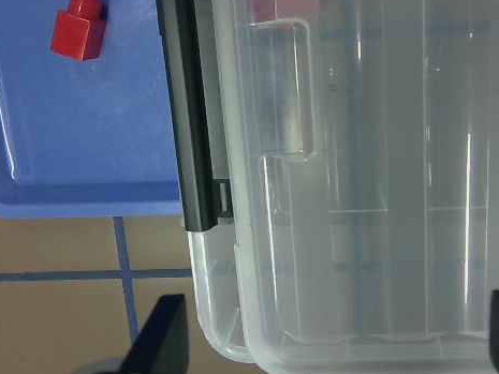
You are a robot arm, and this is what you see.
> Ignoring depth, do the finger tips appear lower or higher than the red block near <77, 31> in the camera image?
lower
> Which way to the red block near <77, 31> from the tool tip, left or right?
left
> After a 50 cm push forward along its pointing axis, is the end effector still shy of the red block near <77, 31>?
no
